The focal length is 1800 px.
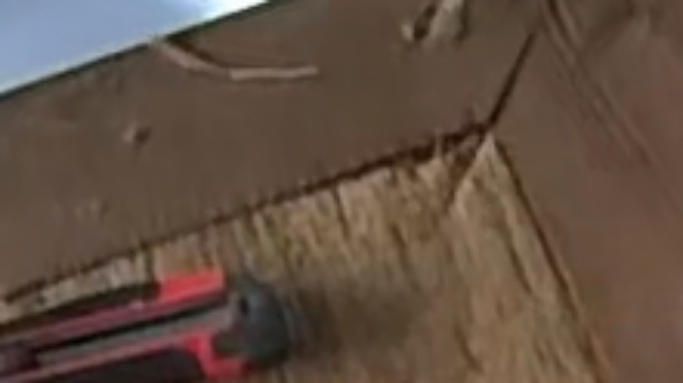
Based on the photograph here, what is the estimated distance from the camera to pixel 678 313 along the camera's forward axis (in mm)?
640

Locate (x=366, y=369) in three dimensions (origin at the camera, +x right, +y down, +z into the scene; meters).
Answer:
(0.009, 0.064, 0.646)

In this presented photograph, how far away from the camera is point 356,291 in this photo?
0.66 m

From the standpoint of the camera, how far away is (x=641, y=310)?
25.15 inches

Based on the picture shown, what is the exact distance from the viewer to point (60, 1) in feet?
3.57

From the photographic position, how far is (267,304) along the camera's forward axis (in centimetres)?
63.7

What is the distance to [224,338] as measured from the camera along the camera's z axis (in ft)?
2.08

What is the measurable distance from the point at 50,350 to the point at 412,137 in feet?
0.52

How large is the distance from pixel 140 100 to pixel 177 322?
0.312 feet

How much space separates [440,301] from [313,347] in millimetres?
49

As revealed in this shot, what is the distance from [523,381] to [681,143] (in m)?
0.12

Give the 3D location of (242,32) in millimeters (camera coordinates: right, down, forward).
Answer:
(-38, -61, 703)

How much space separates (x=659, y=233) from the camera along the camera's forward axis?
661 millimetres

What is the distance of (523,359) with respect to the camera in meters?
0.65

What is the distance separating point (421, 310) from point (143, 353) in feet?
0.33

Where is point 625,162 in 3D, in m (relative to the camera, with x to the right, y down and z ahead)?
(0.109, -0.011, 0.685)

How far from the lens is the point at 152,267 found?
0.66 meters

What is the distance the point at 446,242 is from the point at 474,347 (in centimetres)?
4.1
